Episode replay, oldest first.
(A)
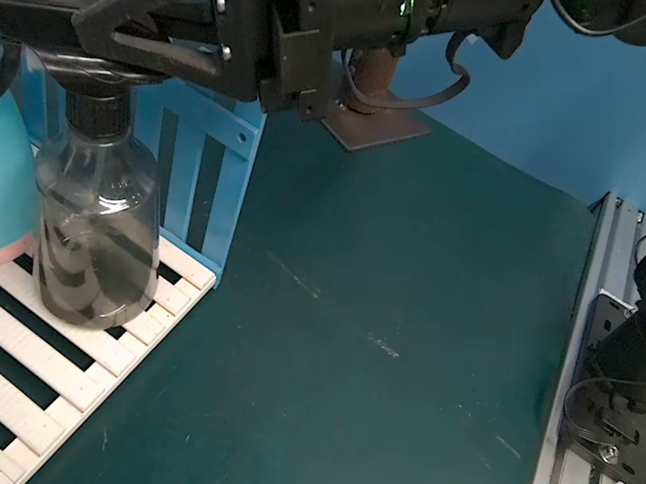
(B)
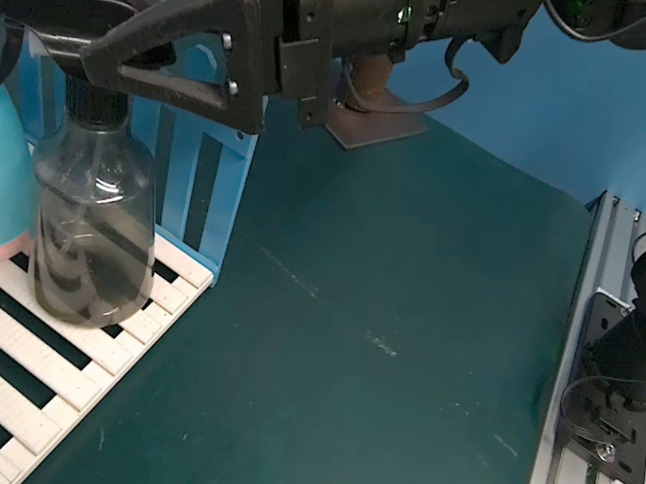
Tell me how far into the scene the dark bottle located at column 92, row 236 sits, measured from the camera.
291 mm, roughly.
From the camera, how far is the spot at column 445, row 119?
Approximately 704 mm.
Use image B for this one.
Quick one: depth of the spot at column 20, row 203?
Approximately 328 mm.
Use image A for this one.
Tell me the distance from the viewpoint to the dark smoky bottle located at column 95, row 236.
Estimated at 289 mm.
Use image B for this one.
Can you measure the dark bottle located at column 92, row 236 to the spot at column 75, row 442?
I'd say 115 mm.
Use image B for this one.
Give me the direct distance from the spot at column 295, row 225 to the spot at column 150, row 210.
About 186 mm apart.
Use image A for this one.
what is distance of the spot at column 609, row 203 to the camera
Approximately 677 mm.
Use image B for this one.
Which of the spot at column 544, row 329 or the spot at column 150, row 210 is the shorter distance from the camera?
The spot at column 150, row 210 is closest.
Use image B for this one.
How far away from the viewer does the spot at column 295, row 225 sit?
Depth: 479 mm.
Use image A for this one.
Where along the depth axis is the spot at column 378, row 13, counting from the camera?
218 mm or so.
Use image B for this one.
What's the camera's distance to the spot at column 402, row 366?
I'd estimate 425 mm.
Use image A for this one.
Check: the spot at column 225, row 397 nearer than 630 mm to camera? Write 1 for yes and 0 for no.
1
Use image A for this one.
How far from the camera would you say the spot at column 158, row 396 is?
About 338 mm.
